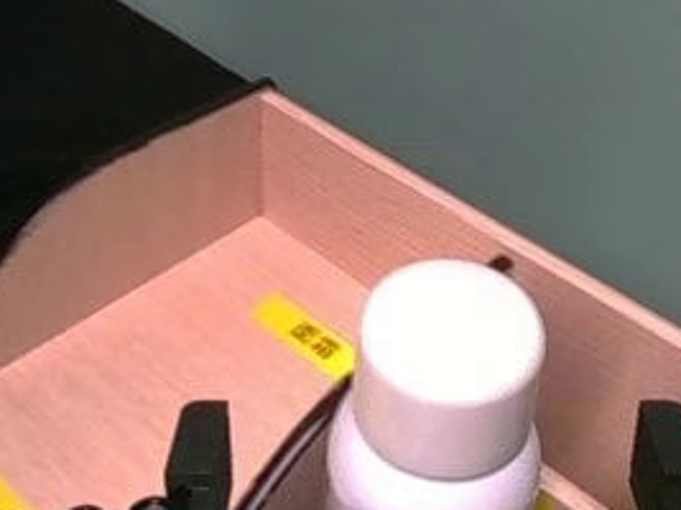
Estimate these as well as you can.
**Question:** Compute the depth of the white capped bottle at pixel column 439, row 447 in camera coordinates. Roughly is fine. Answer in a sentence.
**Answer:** The camera sees the white capped bottle at pixel column 439, row 447 at a depth of 19 cm.

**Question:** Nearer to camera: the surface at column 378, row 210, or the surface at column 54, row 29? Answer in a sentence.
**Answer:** Of the surface at column 378, row 210 and the surface at column 54, row 29, the lower depth value goes to the surface at column 378, row 210.

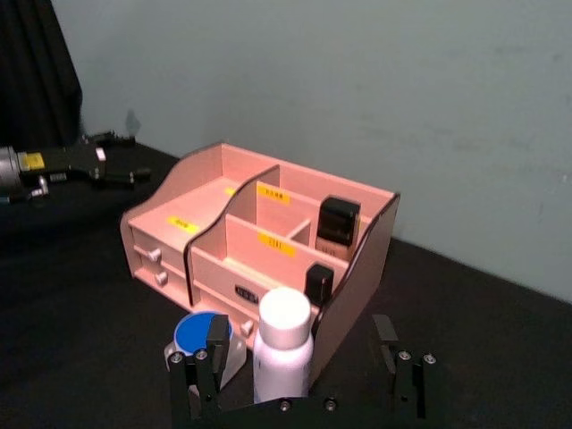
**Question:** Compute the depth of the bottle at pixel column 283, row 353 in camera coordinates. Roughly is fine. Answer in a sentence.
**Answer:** The camera sees the bottle at pixel column 283, row 353 at a depth of 24 cm.

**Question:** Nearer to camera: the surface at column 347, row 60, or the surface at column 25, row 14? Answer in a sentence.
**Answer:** Of the surface at column 347, row 60 and the surface at column 25, row 14, the lower depth value goes to the surface at column 347, row 60.

